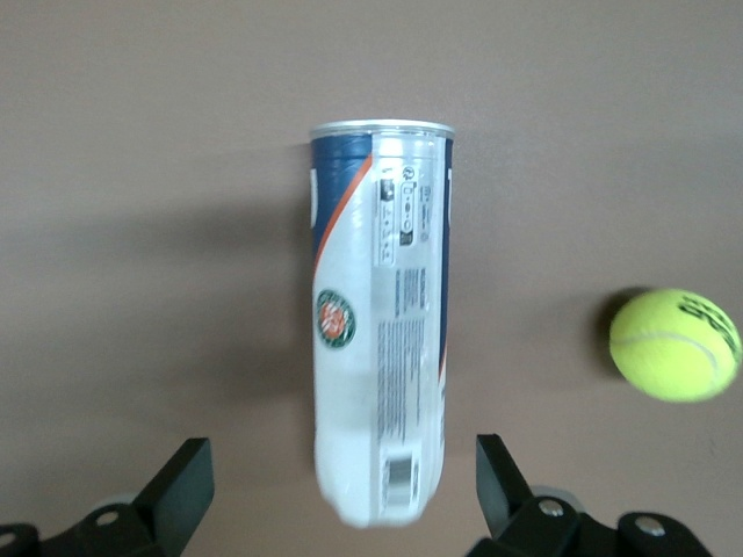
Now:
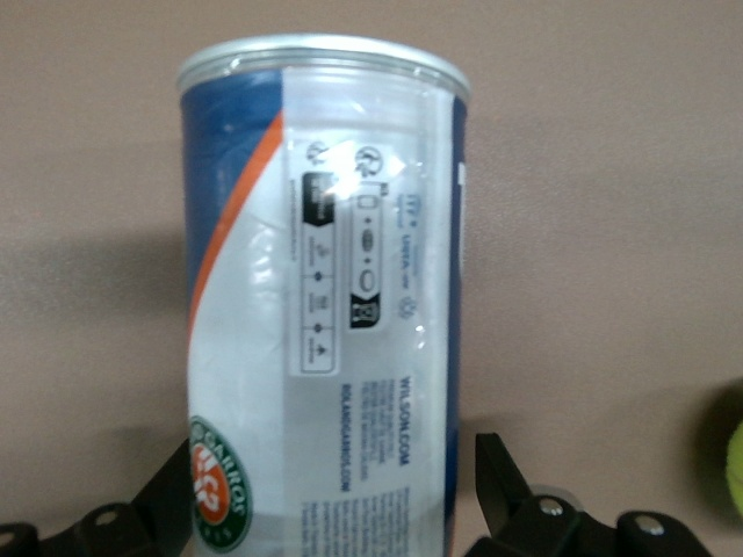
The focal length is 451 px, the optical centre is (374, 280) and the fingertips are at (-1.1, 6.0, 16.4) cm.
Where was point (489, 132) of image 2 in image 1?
[478, 141]
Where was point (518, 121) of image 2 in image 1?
[495, 134]
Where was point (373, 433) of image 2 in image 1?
[409, 293]
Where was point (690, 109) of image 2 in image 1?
[598, 127]
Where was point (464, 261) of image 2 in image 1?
[452, 216]
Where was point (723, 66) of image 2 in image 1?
[618, 102]
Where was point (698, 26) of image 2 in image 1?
[603, 78]
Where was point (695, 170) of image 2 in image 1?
[601, 163]
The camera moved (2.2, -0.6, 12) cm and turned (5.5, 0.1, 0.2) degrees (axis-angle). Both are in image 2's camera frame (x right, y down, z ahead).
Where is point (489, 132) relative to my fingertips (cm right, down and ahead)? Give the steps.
In image 1: (478, 141)
Lens distortion: small
Corrected for the turn = (478, 141) rotated by (-5.5, -0.1, -0.2) degrees = (474, 187)
Shift in y = 187 - 132 = 55 px
Pixels from centre = 187 - 280 = -93 px
Depth = (focal length × move down - pixels from centre × move ahead) / shift = (451 × (-0.6) - (-93) × 12) / 55 = (-270.6 - (-1116)) / 55 = 845.4 / 55 = 15.4 cm
Right of the camera = (x - centre x) × depth / focal length = (489 - 374) × 15.4 / 451 = 3.9 cm
Down from the camera = (y - centre y) × depth / focal length = (132 - 280) × 15.4 / 451 = -5.1 cm
From the fingertips = (right, down, depth) - fingertips = (3.9, -5.1, 15.4) - (-1.1, 6.0, 16.4) = (5.0, -11.1, -1.0) cm
Is that point where the fingertips would close? no
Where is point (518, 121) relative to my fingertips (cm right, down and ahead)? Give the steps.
In image 1: (495, 134)
Lens distortion: small
Corrected for the turn = (495, 134) rotated by (-5.5, -0.1, -0.2) degrees = (491, 180)
Shift in y = 180 - 121 = 59 px
Pixels from centre = 180 - 280 = -100 px
Depth = (focal length × move down - pixels from centre × move ahead) / shift = (451 × (-0.6) - (-100) × 12) / 59 = (-270.6 - (-1200)) / 59 = 929.4 / 59 = 15.8 cm
Right of the camera = (x - centre x) × depth / focal length = (518 - 374) × 15.8 / 451 = 5.0 cm
Down from the camera = (y - centre y) × depth / focal length = (121 - 280) × 15.8 / 451 = -5.6 cm
From the fingertips = (right, down, depth) - fingertips = (5.0, -5.6, 15.8) - (-1.1, 6.0, 16.4) = (6.1, -11.6, -0.6) cm
Is that point where the fingertips would close? no
